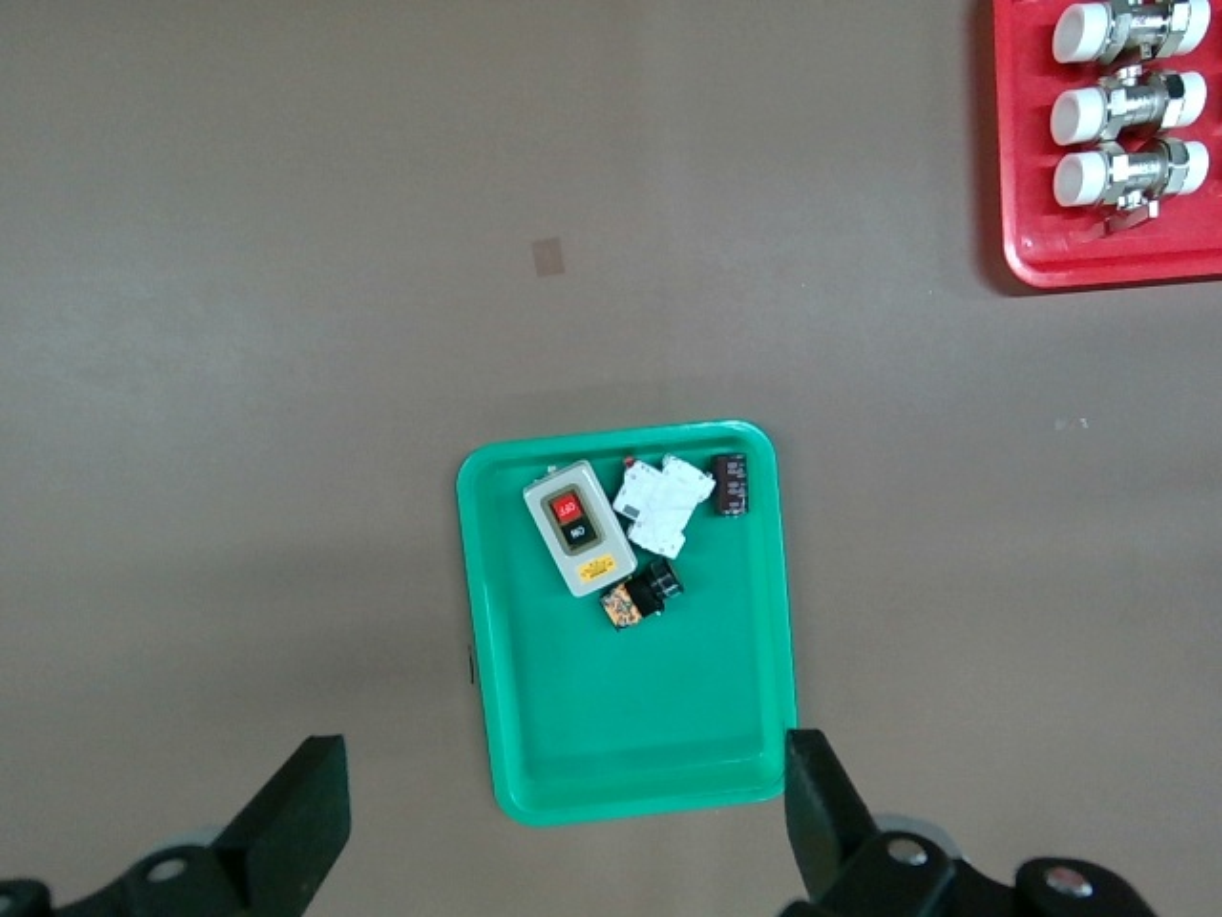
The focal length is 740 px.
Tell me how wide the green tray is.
~26.3 centimetres
